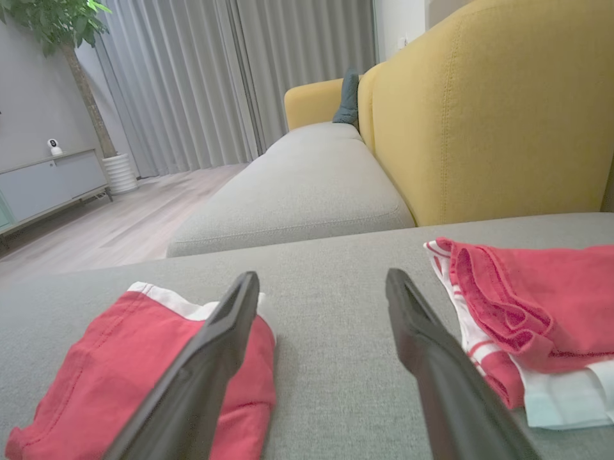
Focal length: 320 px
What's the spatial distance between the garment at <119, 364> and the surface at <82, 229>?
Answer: 2.5 m
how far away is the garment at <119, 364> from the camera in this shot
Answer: 0.2 m
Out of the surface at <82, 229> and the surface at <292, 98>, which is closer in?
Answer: The surface at <82, 229>
